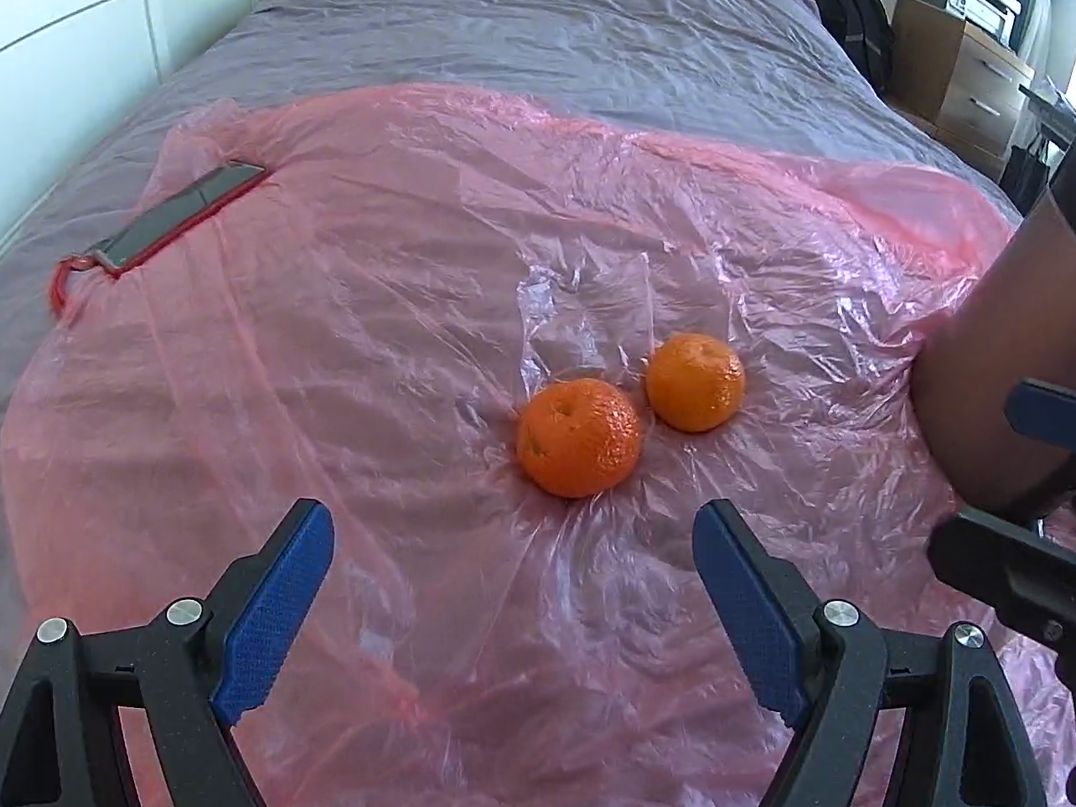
gripper aperture needed for the dimpled orange mandarin at 577,442, in cm? A rough figure will do. 5
Tell me how far it is between the dimpled orange mandarin at 577,442 and the backpack at 851,10. I need it in cm. A rough figure will do. 185
